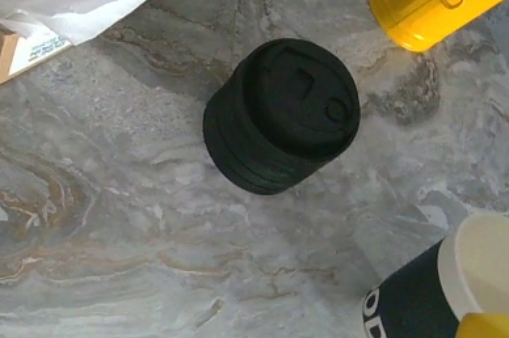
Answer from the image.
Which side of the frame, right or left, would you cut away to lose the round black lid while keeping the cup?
left
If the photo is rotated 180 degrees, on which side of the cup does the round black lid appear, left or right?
right
